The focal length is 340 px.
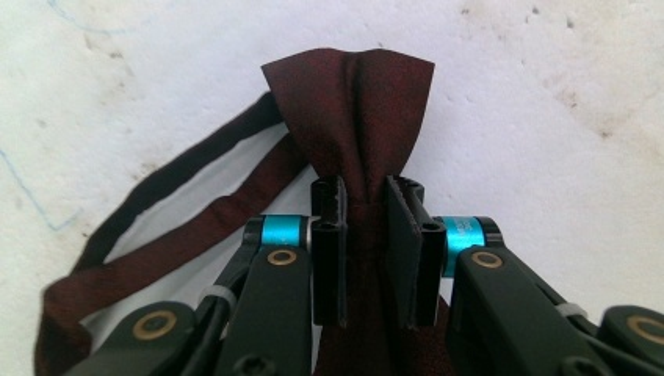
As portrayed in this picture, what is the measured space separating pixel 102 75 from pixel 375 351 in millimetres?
152

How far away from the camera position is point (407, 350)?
0.081m

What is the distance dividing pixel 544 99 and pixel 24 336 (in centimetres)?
21.4

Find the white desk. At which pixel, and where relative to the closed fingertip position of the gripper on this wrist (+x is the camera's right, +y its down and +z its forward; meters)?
(548, 118), offset (0.072, -0.034, 0.014)

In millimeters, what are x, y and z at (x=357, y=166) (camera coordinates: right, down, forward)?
(7, -6, 90)

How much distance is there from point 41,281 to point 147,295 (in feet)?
0.177

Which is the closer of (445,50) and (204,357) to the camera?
(204,357)

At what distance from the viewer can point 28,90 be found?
0.144m

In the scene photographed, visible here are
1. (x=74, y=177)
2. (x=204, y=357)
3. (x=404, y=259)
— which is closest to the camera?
(x=204, y=357)

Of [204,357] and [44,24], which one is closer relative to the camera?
[204,357]

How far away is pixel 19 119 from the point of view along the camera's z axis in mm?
142

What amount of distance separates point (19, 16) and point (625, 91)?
0.255 meters

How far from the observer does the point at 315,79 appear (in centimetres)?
9.2

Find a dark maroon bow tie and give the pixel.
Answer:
(353, 118)

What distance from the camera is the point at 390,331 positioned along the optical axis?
0.088m

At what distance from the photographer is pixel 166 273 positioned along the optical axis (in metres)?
0.113

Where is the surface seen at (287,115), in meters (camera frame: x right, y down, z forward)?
(-0.012, -0.020, 0.094)

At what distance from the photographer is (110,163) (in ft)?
0.445

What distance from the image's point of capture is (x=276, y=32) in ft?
0.467
